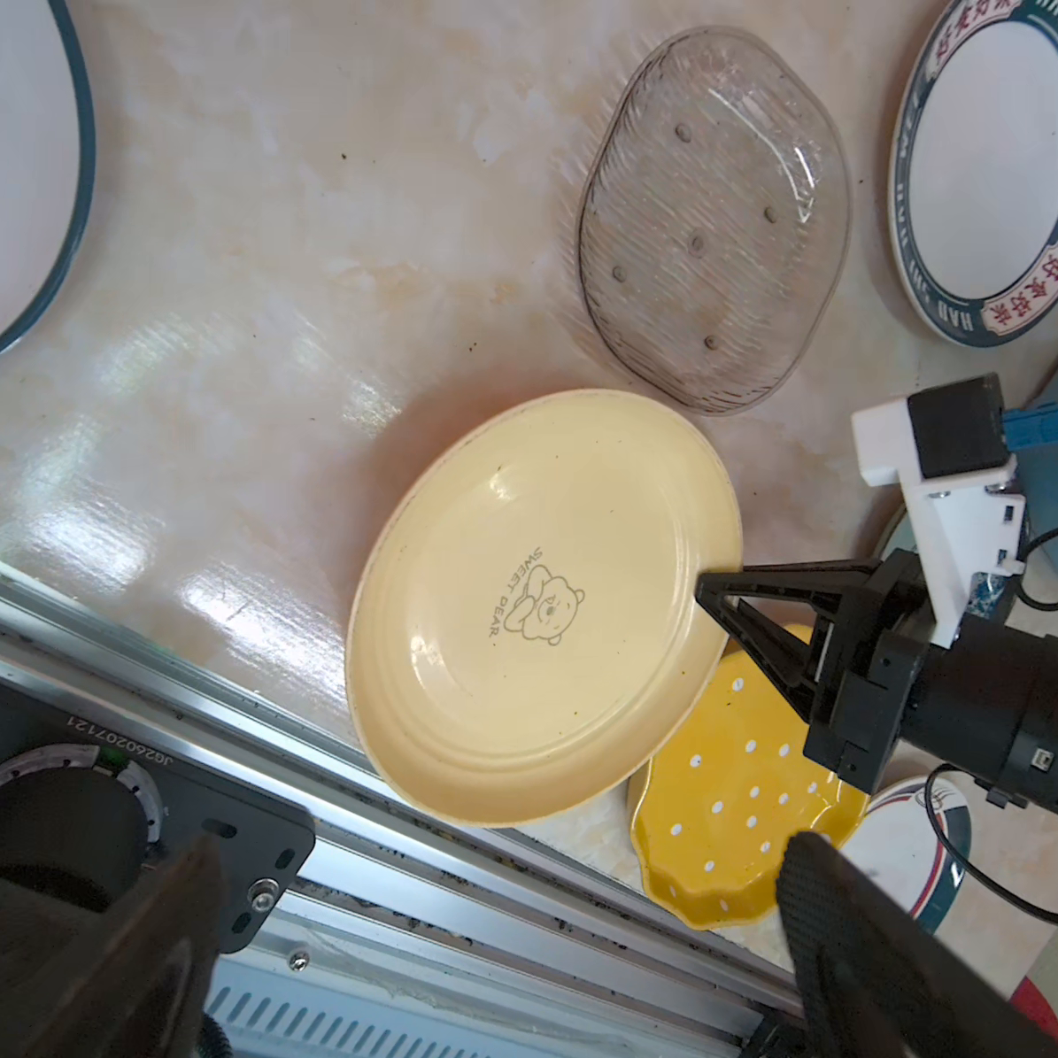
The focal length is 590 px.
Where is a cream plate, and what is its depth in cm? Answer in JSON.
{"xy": [531, 639], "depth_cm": 29.8}
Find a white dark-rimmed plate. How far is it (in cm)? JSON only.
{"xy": [1004, 157], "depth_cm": 34.6}
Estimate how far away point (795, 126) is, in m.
0.297
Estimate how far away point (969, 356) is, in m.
0.381
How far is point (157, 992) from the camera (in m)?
0.078
